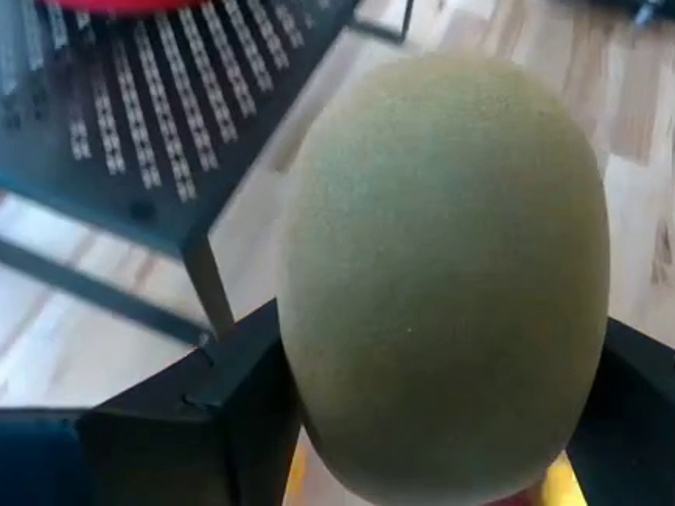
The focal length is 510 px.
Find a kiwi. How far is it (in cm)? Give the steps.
Position in the image: (444, 271)
Edges: (279, 278), (608, 278)
Span in the image = 608 - 279 = 329 px
True span ≈ 4.5 cm
Distance = focal length · true span / span in the image = 510 · 4.5 / 329 = 7.0 cm
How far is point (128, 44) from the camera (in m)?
0.230
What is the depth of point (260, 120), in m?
0.216
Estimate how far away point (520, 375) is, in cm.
6.6
